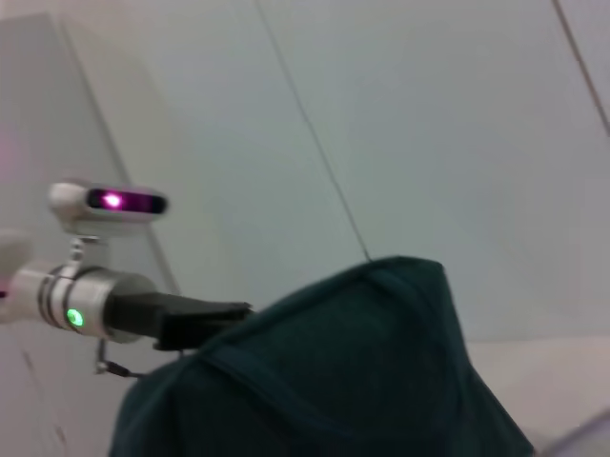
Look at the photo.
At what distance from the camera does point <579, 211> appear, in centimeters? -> 55.7
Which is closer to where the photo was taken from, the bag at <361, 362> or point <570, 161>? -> bag at <361, 362>
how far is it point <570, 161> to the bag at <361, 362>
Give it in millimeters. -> 332
